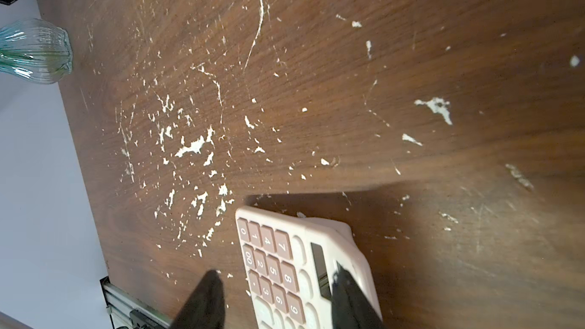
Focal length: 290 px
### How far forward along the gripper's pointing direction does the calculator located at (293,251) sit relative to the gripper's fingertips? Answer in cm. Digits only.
7.4

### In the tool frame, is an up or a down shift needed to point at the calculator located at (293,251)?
down

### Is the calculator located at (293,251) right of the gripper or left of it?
right

